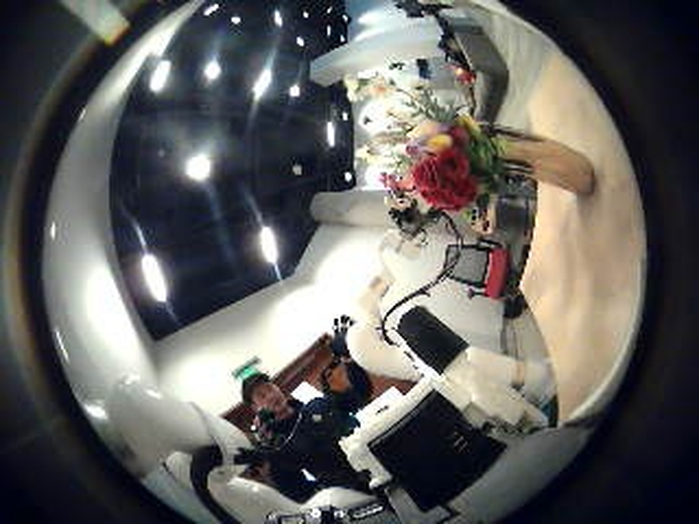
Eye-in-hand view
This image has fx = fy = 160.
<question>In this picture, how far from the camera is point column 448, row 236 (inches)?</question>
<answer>It's 90.6 inches away.</answer>
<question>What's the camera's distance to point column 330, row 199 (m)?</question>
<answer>Its depth is about 3.162 meters.</answer>
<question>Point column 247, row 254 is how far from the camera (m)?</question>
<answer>2.515 meters from the camera.</answer>
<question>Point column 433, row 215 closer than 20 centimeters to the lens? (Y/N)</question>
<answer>N.</answer>
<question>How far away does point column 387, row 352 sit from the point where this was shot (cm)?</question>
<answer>Approximately 40.8 centimeters.</answer>
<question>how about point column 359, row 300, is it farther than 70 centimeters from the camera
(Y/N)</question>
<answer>N.</answer>
